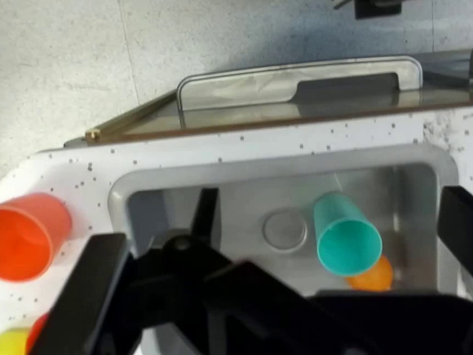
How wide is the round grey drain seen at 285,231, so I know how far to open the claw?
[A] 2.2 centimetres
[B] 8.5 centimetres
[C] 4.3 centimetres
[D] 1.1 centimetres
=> C
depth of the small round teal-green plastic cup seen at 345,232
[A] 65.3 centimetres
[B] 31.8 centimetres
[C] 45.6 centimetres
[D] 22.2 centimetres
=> B
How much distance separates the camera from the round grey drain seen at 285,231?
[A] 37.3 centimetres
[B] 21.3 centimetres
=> A
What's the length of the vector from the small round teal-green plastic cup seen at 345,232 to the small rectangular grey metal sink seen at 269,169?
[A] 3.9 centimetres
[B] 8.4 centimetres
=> B
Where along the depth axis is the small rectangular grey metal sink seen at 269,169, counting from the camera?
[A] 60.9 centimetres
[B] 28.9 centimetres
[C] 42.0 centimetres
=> B
